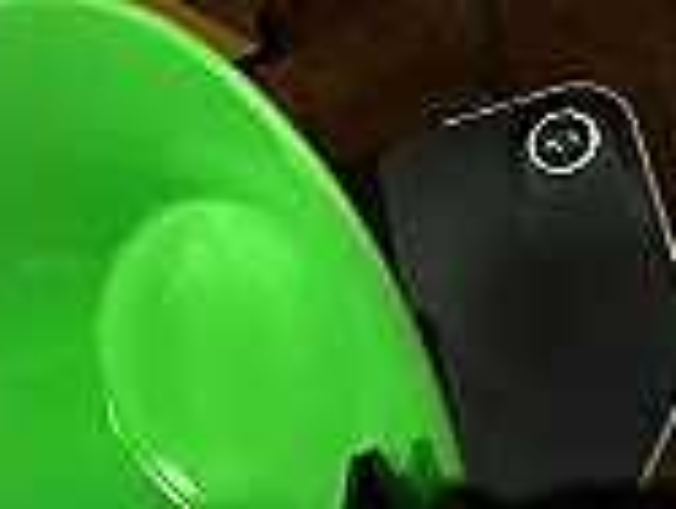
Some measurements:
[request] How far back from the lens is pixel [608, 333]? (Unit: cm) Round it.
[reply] ~41 cm.
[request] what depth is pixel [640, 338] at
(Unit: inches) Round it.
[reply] ~16 in.
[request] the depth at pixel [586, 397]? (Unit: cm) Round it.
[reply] ~42 cm.
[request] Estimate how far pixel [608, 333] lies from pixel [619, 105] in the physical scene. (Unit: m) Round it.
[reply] ~0.19 m.
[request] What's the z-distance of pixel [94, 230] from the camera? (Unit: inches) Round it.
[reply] ~7 in.
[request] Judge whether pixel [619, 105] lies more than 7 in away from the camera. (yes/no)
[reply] Yes.
